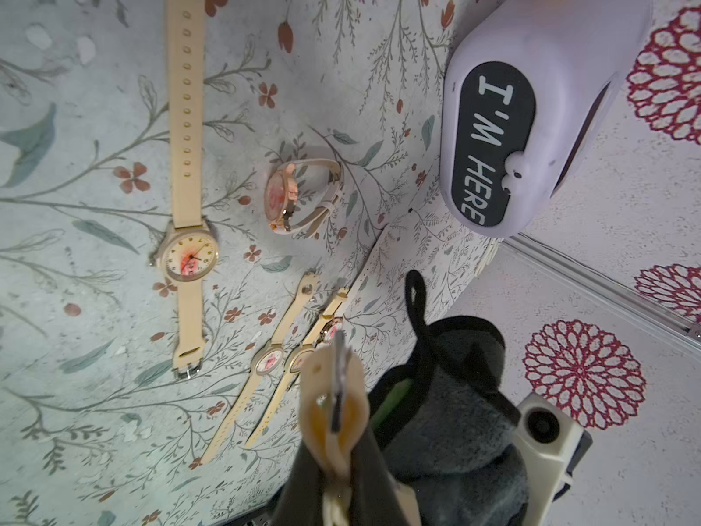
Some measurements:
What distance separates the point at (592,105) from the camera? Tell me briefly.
Roughly 0.214 m from the viewpoint.
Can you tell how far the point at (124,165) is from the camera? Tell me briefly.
Its depth is about 0.125 m.
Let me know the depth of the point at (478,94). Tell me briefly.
It's 0.226 m away.
